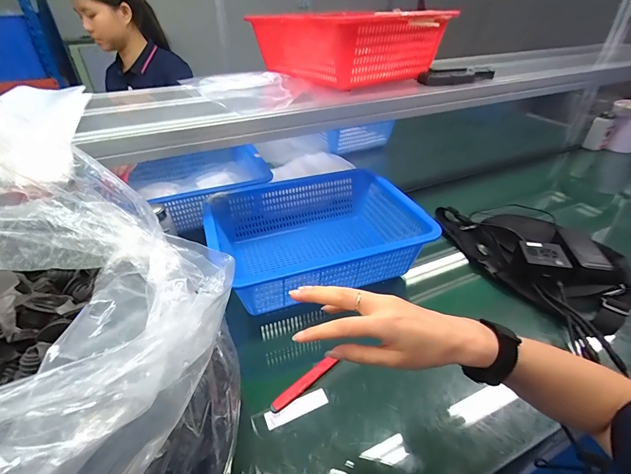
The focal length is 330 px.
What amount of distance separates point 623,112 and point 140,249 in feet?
4.80

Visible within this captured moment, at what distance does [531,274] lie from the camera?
614 millimetres

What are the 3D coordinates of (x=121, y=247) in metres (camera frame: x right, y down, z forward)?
(-0.157, 0.009, 0.271)

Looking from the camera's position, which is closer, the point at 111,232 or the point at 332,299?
the point at 111,232

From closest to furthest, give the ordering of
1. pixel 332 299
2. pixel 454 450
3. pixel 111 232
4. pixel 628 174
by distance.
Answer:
pixel 111 232 → pixel 332 299 → pixel 454 450 → pixel 628 174

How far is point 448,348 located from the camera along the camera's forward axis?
294 mm

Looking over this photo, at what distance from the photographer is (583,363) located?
0.34 metres

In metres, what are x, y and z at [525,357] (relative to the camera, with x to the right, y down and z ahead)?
(0.202, 0.116, 0.321)

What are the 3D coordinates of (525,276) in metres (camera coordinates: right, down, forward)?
(0.390, 0.074, 0.622)

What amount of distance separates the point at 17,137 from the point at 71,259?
0.46 m

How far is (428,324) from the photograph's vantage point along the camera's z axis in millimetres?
300

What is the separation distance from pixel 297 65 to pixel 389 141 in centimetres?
56.2

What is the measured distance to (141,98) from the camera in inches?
26.49

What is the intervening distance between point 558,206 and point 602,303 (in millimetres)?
995

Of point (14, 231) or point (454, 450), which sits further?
point (454, 450)

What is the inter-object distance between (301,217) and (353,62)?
1.123ft

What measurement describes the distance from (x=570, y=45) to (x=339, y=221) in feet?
3.42

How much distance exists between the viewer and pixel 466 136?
127.6 cm

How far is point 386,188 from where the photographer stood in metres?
0.73

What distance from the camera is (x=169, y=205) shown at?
28.87 inches

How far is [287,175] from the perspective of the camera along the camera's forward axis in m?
1.01

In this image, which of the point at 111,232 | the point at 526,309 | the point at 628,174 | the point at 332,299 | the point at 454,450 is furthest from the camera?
the point at 628,174

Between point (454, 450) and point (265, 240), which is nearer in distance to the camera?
point (454, 450)
